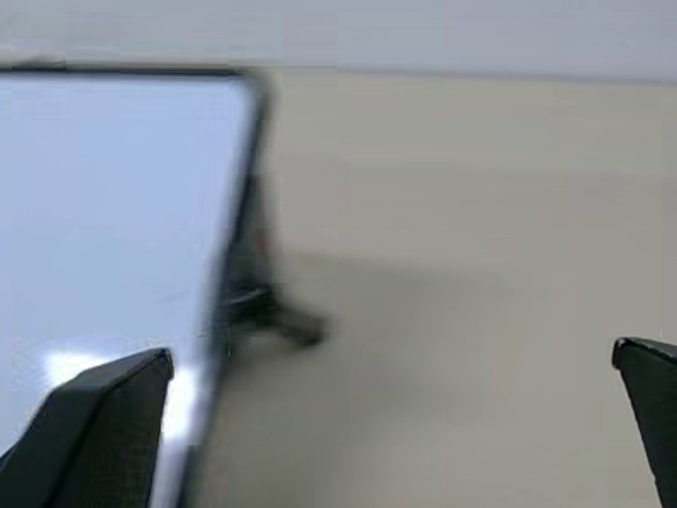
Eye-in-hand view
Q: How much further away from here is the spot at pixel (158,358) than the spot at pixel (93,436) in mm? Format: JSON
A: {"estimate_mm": 28}
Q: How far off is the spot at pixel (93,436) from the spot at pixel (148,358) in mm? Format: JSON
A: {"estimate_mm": 26}
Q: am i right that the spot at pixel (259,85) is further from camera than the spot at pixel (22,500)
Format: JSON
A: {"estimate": true}
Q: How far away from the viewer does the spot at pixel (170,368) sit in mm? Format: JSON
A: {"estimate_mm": 103}
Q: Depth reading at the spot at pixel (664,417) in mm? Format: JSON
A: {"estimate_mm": 91}
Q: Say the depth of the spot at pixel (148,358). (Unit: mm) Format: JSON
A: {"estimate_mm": 96}
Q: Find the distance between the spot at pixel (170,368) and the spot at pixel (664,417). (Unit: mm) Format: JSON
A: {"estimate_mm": 73}
